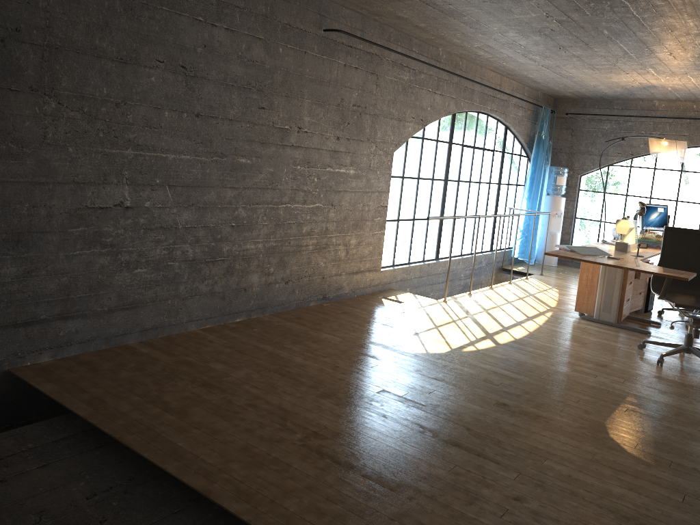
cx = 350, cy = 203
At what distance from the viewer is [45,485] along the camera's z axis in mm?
2319

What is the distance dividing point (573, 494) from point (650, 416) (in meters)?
1.24

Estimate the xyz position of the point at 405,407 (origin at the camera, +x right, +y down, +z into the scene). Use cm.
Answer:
(29, 109, 322)

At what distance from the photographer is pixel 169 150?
3.81 m

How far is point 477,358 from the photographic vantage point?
4.19 meters

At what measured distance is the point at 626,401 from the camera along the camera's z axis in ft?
12.0

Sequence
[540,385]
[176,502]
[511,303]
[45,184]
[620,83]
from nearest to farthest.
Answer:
[176,502]
[45,184]
[540,385]
[511,303]
[620,83]

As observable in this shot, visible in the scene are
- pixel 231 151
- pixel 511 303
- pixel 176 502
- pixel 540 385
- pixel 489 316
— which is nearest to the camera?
pixel 176 502

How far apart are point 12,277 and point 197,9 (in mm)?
1930

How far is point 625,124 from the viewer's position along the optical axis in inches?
341

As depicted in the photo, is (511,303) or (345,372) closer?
(345,372)

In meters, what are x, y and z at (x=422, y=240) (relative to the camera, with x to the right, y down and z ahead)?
(2.53, 1.29, 20.95)

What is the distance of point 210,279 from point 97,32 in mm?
1770

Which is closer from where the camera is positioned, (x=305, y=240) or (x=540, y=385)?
(x=540, y=385)

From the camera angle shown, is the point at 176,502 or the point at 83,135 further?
the point at 83,135

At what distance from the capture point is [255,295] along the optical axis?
459cm

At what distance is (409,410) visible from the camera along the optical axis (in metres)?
3.19

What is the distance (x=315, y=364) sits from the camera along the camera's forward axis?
3738mm

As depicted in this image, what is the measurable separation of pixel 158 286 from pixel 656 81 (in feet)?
19.5

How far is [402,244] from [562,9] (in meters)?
16.8

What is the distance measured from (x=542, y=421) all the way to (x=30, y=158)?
303 cm

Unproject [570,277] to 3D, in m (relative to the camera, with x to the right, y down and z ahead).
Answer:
(2.94, 0.99, 8.06)

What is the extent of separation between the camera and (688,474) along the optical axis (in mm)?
2799
